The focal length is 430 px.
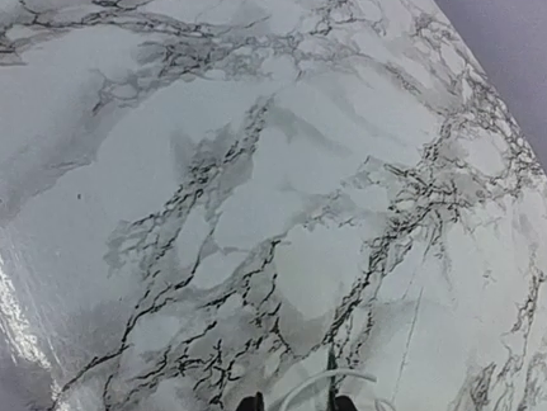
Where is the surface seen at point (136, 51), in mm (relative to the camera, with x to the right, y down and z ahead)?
(-69, -77, 198)

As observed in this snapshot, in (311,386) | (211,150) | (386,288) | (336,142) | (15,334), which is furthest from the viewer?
(336,142)

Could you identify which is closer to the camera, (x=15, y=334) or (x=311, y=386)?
(x=15, y=334)

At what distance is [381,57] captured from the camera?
0.33 metres

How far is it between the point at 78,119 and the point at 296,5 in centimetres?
19.3

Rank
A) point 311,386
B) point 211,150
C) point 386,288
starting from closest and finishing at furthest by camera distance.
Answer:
point 311,386 < point 211,150 < point 386,288

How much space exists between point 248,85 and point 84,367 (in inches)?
6.47

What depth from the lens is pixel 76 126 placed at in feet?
0.55

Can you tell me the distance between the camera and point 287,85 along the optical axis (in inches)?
9.73

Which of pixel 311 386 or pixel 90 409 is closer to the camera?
pixel 90 409

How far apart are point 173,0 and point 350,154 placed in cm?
14.0

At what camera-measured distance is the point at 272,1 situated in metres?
0.28

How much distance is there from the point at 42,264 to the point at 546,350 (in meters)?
0.37

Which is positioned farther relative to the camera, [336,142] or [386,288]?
[336,142]

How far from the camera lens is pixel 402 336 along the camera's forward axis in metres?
0.22

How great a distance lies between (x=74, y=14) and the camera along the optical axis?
0.19 metres

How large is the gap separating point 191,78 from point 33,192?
0.330ft

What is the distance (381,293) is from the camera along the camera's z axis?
221 mm

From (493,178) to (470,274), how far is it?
123 millimetres

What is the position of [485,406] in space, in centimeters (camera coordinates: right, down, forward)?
(13.4, 13.0, 23.1)

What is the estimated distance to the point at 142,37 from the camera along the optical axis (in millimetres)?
203

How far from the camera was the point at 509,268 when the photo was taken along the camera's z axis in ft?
1.01

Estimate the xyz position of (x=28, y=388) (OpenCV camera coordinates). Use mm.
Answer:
(-83, 62, 119)
